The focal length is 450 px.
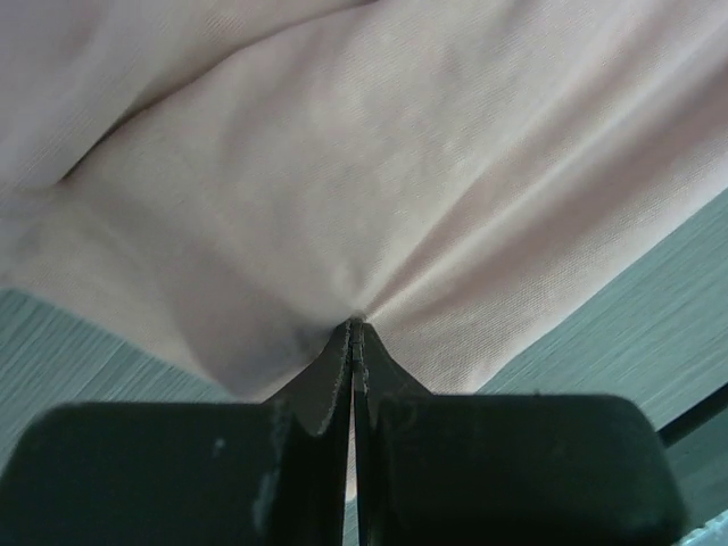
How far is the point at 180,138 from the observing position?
0.361ft

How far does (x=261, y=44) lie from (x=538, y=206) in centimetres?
9.5

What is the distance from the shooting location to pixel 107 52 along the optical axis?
9.6cm

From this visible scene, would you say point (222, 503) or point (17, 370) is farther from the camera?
point (17, 370)

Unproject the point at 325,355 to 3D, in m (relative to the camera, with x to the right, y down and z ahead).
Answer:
(-0.010, 0.020, 0.111)

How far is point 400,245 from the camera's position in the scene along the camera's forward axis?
135 millimetres

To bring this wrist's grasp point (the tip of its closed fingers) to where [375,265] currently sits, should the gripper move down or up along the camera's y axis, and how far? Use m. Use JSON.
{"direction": "up", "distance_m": 0.021}

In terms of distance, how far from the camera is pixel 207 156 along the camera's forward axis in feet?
0.373

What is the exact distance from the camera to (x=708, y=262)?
0.178 metres

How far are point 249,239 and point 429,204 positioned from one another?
0.173 ft

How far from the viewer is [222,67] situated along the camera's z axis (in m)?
0.105

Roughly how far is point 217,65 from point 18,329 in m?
0.095

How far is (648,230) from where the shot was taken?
146 mm

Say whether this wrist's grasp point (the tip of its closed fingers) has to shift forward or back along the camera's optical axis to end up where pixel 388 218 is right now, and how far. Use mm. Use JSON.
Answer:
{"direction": "back", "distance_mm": 19}

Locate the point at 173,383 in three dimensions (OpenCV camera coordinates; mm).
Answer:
(-64, 36, 149)

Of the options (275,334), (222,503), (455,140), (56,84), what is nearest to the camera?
(222,503)

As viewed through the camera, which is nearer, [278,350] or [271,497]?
[271,497]

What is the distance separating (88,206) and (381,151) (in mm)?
78

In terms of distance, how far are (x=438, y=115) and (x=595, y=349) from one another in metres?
0.128

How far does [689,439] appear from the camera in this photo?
0.793 feet

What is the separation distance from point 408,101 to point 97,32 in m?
0.073

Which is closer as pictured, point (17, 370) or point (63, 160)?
point (63, 160)

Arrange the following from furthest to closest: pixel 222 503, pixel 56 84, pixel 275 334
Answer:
1. pixel 275 334
2. pixel 56 84
3. pixel 222 503

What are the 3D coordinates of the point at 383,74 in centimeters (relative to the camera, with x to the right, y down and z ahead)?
(0.5, -5.1, 11.3)

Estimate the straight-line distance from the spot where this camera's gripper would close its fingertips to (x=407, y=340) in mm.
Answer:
19

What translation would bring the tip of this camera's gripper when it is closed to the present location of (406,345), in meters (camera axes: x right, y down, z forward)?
(0.018, 0.006, 0.006)

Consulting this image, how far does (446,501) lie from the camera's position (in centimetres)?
3.0
